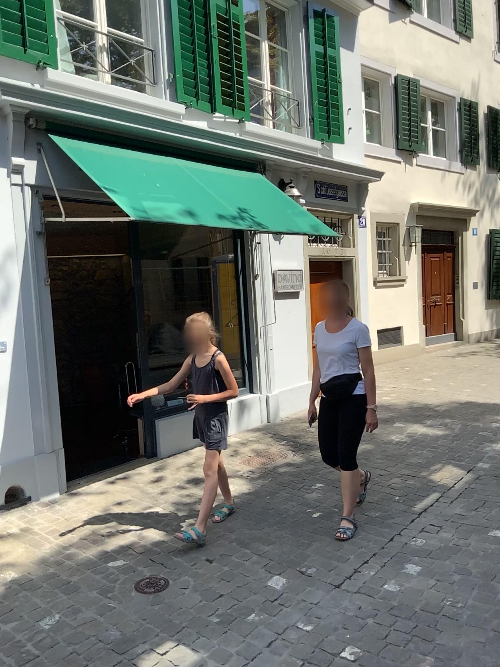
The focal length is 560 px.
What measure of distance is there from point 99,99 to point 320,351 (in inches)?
114

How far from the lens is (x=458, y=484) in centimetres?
425

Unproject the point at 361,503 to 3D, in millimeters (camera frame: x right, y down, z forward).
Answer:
(794, 1225, 3971)

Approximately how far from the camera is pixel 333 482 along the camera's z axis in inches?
174

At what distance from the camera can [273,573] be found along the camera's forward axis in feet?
10.2

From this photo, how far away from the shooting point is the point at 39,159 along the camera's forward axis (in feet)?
14.2

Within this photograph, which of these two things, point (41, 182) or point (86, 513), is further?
point (41, 182)

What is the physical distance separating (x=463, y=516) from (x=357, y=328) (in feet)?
4.70

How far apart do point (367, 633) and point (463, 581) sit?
0.68 metres

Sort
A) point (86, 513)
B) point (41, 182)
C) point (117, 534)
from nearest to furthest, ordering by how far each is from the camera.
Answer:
point (117, 534) → point (86, 513) → point (41, 182)

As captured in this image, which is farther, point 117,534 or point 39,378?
point 39,378

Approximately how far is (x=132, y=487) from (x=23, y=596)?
1706mm

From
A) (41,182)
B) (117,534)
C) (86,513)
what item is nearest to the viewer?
(117,534)

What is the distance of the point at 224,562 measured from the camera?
127 inches

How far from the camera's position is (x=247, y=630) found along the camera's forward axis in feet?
8.51

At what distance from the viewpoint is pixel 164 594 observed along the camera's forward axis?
2.92 meters

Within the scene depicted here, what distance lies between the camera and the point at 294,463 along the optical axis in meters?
4.89

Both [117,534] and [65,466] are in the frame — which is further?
[65,466]

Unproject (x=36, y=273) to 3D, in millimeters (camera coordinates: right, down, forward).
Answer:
(-1664, -449, 4305)

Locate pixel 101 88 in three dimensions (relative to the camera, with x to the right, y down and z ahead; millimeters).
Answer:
(-1293, -2100, 4801)

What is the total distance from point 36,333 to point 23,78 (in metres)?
1.91

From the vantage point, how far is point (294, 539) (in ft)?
11.5

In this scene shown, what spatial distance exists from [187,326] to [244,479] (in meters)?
1.61
